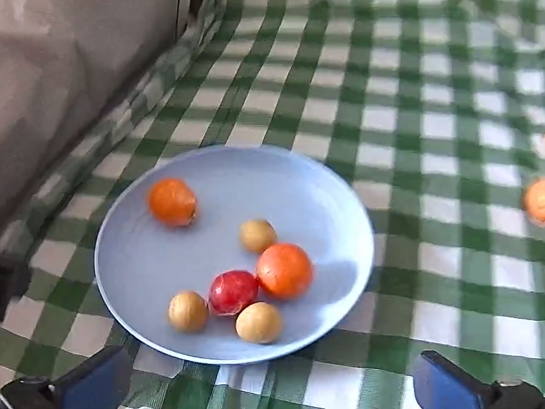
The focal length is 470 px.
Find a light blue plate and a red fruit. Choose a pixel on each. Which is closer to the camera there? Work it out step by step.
Light blue plate: at (328, 211), depth: about 35.2 cm
Red fruit: at (233, 291), depth: about 28.9 cm
Compare the depths: 28.9 < 35.2
Answer: red fruit
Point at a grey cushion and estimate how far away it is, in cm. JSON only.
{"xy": [37, 27], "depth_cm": 34.0}
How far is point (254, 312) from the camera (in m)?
0.282
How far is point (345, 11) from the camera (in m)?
0.555
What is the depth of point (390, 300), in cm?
31.7
